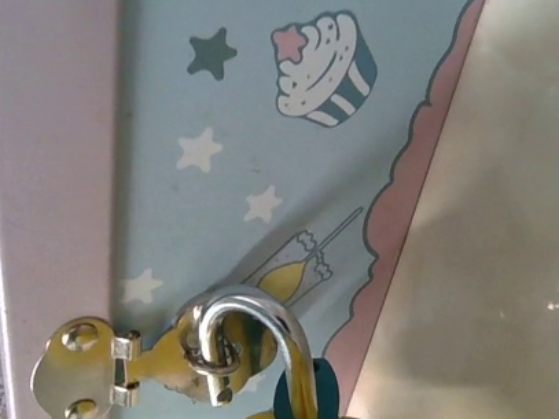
[request] Which one is less deep in the scene, the spot at column 451, row 290 or the blue cartoon-printed tin at column 267, row 76?
[reply] blue cartoon-printed tin at column 267, row 76
[request] Camera distance of the spot at column 63, row 271? I need it in inches. Digits only.
[reply] 3.2
[request] Depth reading at the spot at column 357, row 47? I need it in inches. Digits only.
[reply] 3.2
[request] Let me know whether the small silver hasp at column 88, row 371 is farther from the camera than 8.8 inches. Write 1 for yes and 0 for no.
[reply] 0
[request] Depth to the spot at column 179, row 139, please. I need it in inches. Digits only.
[reply] 3.1
